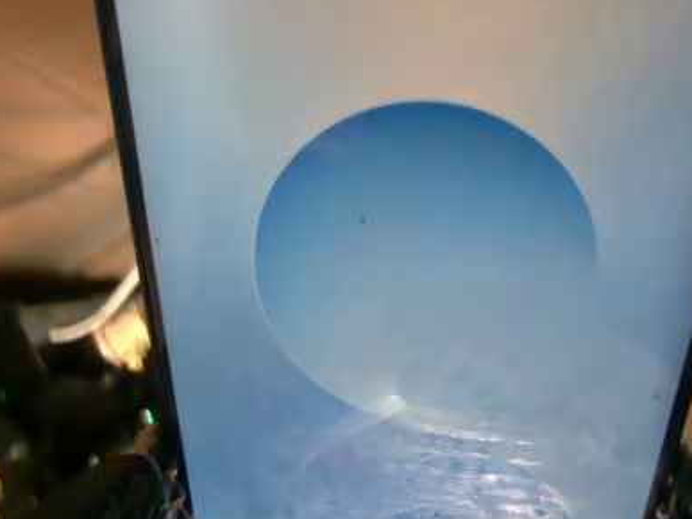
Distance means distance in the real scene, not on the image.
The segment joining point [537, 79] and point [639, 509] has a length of 7 centimetres.
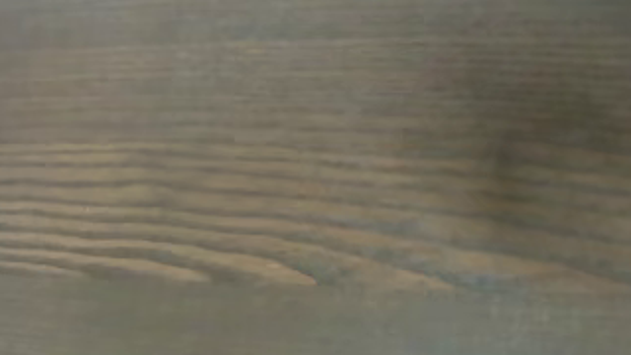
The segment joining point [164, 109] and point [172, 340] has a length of 13 centimetres.
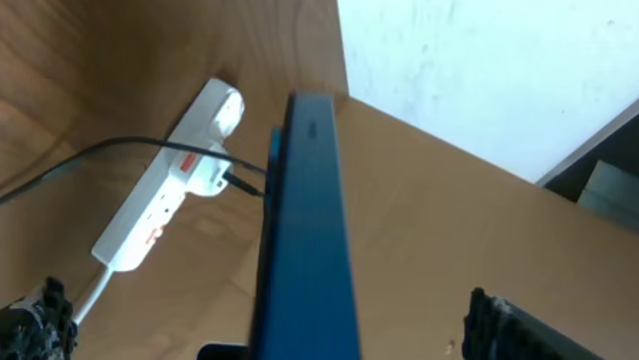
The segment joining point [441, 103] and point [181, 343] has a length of 58 centimetres.
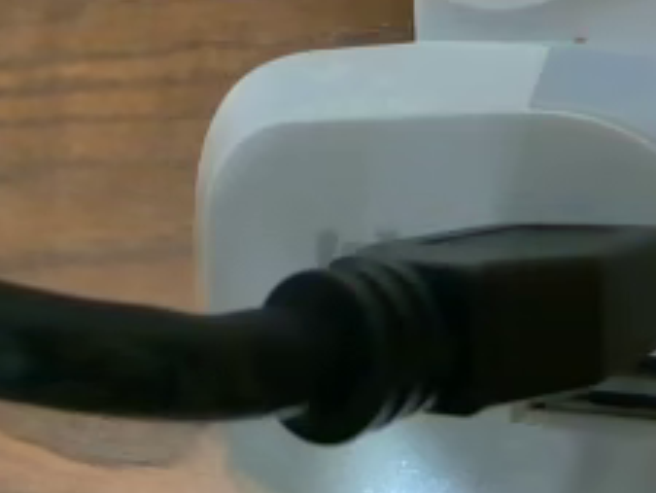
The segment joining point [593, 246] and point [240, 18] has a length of 11 centimetres.
